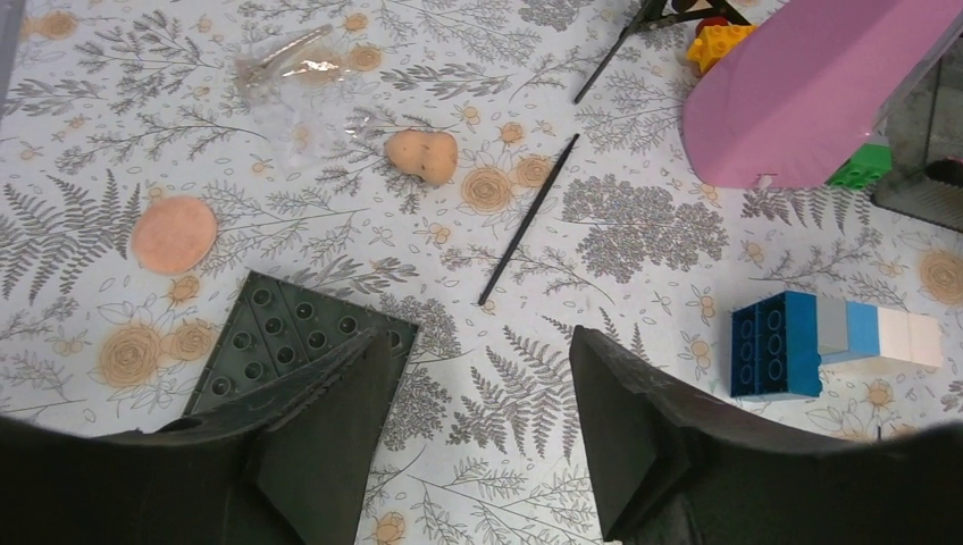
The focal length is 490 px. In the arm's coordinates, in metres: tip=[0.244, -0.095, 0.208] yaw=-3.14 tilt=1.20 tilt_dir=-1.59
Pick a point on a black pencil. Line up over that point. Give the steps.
Black pencil: pixel (560, 164)
Spot straight below the gripper: (464, 397)
Offset right in the picture: about 0.073 m
Offset up in the picture: about 0.181 m
Picture right, in the arm's axes = (cos(yaw), sin(yaw)) = (cos(-3.14), sin(-3.14)) = (-1.000, -0.002)
Picture up, in the arm's axes = (-sin(yaw), cos(yaw)) = (0.002, -1.000)
Move = offset right * picture right + offset up * picture up = 0.073 * (-1.000, -0.002) + 0.181 * (0.002, -1.000) = (-0.073, -0.181) m
New position = tip + move = (0.244, -0.095) + (-0.073, -0.181) = (0.171, -0.276) m
Distance to move = sqrt((-0.073)^2 + (-0.181)^2) = 0.195 m
Lined up before moving (within 0.02 m)? 0.195 >= 0.02, so no
